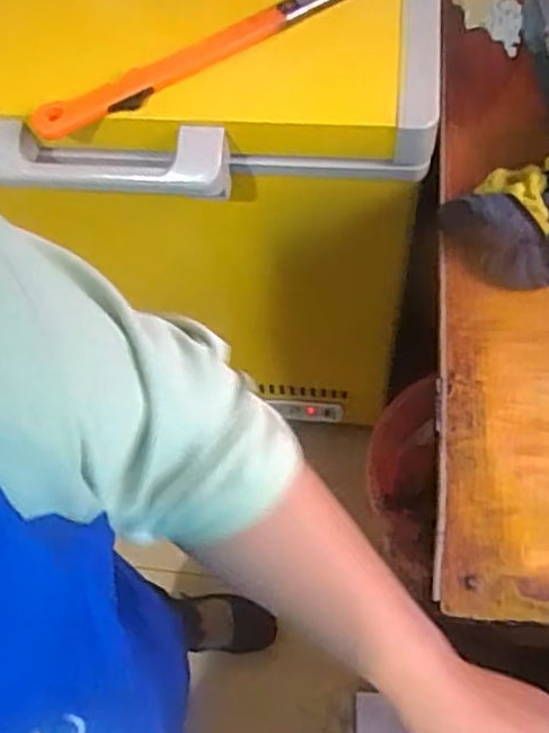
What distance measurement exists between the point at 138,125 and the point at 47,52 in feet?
2.655

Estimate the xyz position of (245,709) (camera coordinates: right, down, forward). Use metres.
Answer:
(-0.050, 0.587, 1.327)

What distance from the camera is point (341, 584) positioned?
419mm

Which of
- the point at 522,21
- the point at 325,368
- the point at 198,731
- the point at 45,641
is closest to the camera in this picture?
the point at 45,641

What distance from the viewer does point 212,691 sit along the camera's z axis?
134.8 centimetres

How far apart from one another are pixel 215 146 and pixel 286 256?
0.231 metres

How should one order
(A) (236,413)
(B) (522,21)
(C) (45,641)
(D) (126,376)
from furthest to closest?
(B) (522,21)
(A) (236,413)
(D) (126,376)
(C) (45,641)

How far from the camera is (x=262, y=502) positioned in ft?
1.216

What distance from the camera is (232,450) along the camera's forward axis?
372 millimetres

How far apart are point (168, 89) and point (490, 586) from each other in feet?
1.737

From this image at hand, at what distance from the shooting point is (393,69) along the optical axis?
683 mm

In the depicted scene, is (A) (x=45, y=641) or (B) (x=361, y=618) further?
(B) (x=361, y=618)

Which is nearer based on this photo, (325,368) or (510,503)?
(510,503)

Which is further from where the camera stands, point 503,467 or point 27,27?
point 27,27

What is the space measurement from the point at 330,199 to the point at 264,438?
482mm

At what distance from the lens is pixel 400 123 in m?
0.701

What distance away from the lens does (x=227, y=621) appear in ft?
4.129

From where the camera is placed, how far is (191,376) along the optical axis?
36.2cm

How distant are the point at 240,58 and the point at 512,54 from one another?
0.315 metres

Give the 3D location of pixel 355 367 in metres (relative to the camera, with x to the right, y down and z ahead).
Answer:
(0.123, 0.000, 1.139)

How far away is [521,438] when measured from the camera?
2.014 ft

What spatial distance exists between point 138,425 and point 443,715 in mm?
233

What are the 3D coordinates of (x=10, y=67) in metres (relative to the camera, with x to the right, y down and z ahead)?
(-0.516, -0.586, 1.426)
